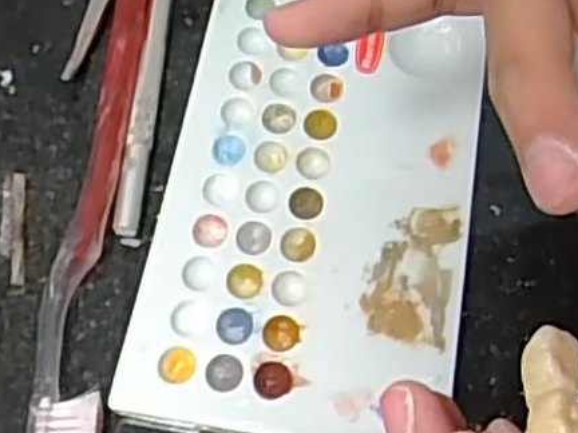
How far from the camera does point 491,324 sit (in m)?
0.270

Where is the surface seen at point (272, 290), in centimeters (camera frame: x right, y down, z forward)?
(-0.5, 2.2, 26.5)

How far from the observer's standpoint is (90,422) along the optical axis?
0.252 meters

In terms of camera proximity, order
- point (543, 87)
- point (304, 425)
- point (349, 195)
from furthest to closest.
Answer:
point (349, 195), point (304, 425), point (543, 87)

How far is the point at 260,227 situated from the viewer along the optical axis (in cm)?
27.2

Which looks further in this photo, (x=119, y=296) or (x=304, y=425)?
(x=119, y=296)

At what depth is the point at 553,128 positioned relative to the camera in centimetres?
13.1

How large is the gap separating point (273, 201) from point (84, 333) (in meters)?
0.068

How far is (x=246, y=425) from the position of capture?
250 millimetres

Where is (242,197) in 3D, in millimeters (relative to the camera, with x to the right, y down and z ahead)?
(-14, -6, 276)

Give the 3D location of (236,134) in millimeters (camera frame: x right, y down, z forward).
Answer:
(-17, -26, 284)

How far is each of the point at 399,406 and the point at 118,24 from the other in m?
0.197

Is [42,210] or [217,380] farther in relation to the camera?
[42,210]

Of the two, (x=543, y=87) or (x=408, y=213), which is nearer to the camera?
(x=543, y=87)

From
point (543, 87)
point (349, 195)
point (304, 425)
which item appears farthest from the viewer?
point (349, 195)

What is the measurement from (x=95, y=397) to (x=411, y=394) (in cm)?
12.9

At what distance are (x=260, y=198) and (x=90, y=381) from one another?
72mm

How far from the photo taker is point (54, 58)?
307 mm

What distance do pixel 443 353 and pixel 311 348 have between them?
0.038 metres

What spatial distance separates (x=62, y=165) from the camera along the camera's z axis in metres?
0.292

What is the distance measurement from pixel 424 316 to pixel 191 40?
126mm

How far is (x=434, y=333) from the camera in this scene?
257 mm

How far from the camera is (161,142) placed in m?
0.294
